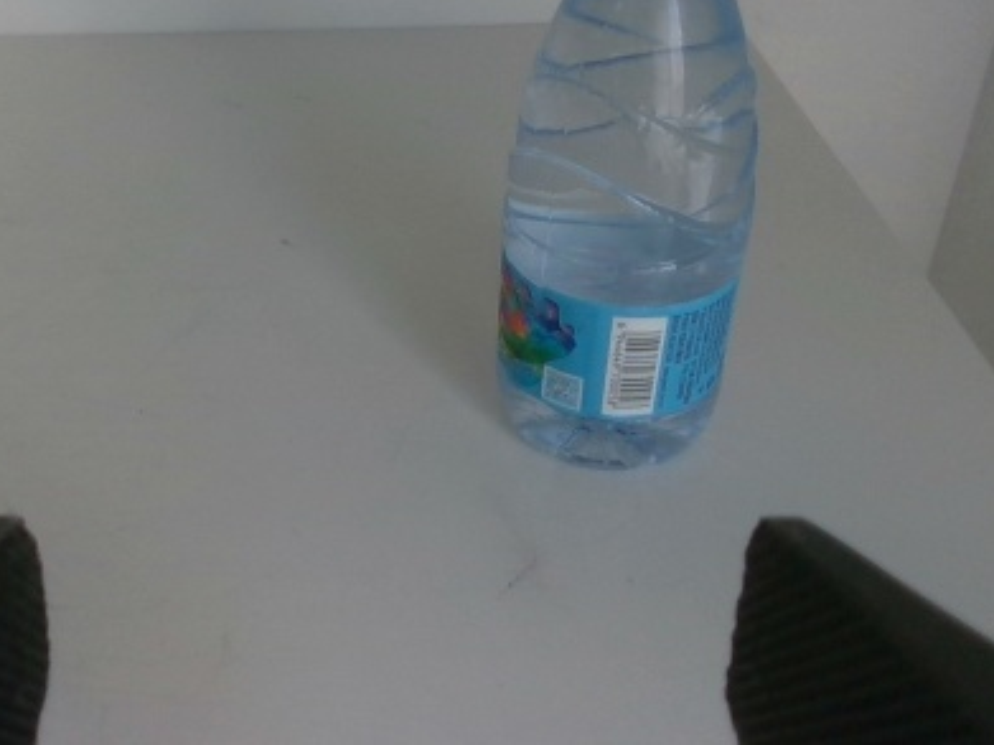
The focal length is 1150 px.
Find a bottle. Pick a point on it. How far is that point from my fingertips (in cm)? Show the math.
Where the fingertips would meet: at (396, 593), depth ~ 11.9 cm
Bottle: at (634, 148), depth ~ 28.7 cm
Forward = object depth - fingertip depth = 28.7 - 11.9 = 16.8 cm
Right of the fingertips ~ 6.9 cm
Down from the fingertips ~ -6.6 cm
Straight-line distance = sqrt(forward**2 + right**2 + down**2) = sqrt(16.8**2 + 6.9**2 + (-6.6)**2) = 19.3 cm
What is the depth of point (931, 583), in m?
0.31
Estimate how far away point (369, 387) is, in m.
0.38
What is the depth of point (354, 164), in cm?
50.4
